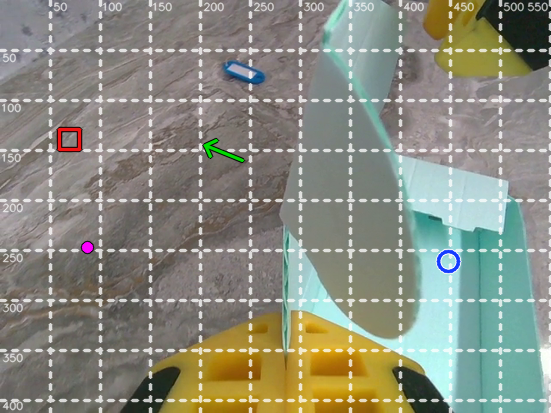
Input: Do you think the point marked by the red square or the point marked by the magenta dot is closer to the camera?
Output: The point marked by the magenta dot.
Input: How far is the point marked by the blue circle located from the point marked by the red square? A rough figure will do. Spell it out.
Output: Thirty-three centimetres.
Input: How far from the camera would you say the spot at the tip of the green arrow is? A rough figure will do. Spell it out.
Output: Thirty centimetres.
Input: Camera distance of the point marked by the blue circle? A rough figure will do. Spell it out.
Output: Twenty-two centimetres.
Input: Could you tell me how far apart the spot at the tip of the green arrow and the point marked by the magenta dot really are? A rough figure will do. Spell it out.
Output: Thirteen centimetres.
